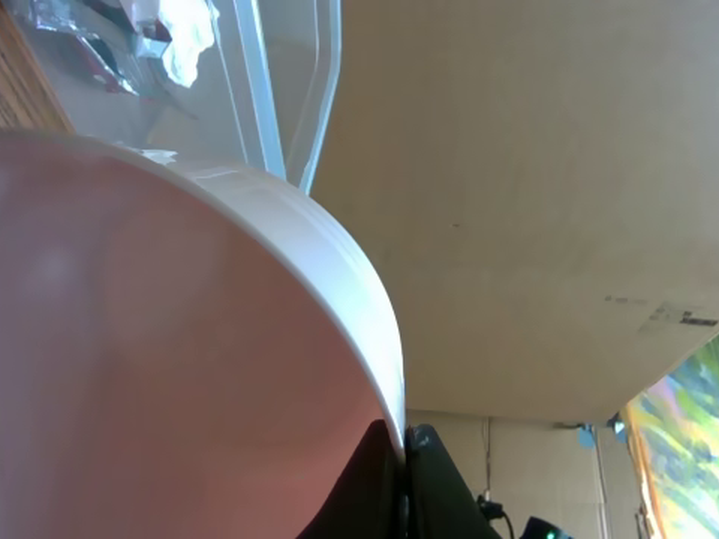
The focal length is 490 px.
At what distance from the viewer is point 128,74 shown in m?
0.233

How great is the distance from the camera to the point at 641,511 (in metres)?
1.285

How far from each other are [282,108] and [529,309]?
2.253ft

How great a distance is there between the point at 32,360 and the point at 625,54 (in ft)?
1.854

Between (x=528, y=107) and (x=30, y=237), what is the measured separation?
547 mm

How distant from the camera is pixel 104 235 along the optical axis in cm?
11.2

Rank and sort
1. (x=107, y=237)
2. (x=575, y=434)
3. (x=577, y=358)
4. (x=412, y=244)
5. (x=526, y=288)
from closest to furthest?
(x=107, y=237) < (x=412, y=244) < (x=526, y=288) < (x=577, y=358) < (x=575, y=434)

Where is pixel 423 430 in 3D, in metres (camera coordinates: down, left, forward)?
(0.029, -0.012, 0.087)

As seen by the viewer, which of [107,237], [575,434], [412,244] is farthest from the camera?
[575,434]

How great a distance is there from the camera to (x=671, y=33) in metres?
0.459

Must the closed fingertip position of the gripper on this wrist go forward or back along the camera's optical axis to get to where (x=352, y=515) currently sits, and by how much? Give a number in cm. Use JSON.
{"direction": "back", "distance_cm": 3.5}

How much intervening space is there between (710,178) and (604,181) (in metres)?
0.134

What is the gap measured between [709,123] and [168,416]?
0.643 metres

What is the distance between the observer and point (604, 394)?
114.4 centimetres

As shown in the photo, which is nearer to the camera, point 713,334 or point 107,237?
point 107,237

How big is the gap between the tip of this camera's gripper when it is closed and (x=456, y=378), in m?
1.111

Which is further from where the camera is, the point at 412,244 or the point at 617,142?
the point at 412,244

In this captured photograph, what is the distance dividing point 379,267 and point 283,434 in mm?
702

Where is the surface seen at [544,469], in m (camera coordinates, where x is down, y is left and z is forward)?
(0.576, -0.533, 1.352)

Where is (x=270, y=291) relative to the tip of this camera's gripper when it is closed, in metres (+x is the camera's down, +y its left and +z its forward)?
(-0.029, 0.028, 0.022)

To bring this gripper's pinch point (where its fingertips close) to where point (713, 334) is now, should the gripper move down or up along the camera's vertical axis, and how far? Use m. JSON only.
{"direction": "down", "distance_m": 0.092}

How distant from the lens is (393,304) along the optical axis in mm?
917

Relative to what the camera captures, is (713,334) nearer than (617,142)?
No

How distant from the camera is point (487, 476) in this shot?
1.345m

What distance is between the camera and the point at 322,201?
0.712 meters

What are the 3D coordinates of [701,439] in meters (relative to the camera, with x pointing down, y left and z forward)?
(0.528, -1.060, 1.407)

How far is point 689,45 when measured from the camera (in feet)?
1.525
